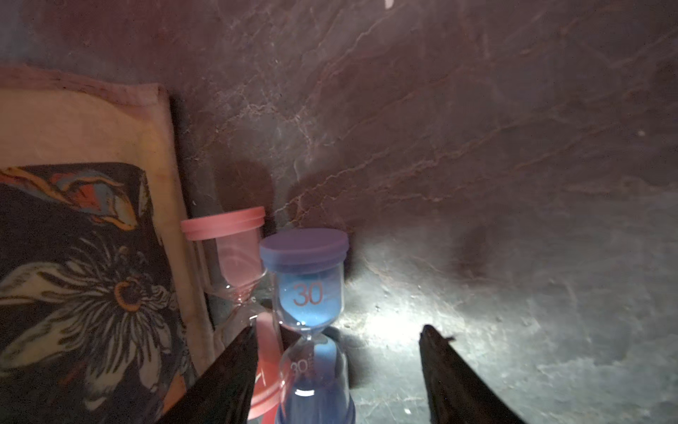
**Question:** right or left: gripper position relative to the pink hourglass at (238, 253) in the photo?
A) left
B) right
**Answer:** B)

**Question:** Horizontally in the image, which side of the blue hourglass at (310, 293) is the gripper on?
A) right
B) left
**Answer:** A)

